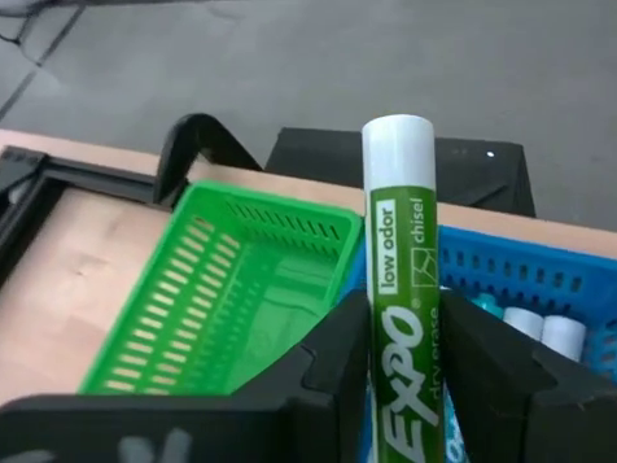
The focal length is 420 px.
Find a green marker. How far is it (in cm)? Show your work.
Location: (398, 243)
Edge pixels: (366, 290), (438, 287)
Size in the image = sqrt((438 - 366)**2 + (290 - 287)**2) = 72 px
Physical size ~ 1.6 cm
Depth = focal length * physical size / size in the image = 420 * 1.6 / 72 = 9.3 cm
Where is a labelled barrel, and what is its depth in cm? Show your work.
Location: (402, 340)
Edge pixels: (367, 290), (439, 287)
Size in the image = sqrt((439 - 367)**2 + (290 - 287)**2) = 72 px
Physical size ~ 1.6 cm
Depth = focal length * physical size / size in the image = 420 * 1.6 / 72 = 9.3 cm
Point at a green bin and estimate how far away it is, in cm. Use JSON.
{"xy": [226, 301], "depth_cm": 26.7}
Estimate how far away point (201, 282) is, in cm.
25.8
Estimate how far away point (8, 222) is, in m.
0.348
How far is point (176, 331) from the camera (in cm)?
24.7
